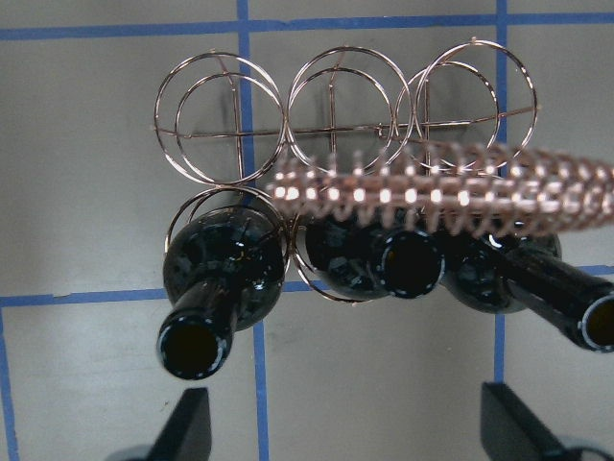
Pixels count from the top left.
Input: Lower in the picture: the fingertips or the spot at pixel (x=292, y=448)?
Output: the spot at pixel (x=292, y=448)
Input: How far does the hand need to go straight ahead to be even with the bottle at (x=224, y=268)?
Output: 7.1 centimeters
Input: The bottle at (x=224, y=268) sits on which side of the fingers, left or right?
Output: left
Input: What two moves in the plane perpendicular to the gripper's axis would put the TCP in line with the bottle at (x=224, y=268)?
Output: left: 5.5 centimeters, then up: 3.3 centimeters
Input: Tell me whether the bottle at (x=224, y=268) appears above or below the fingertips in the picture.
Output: above
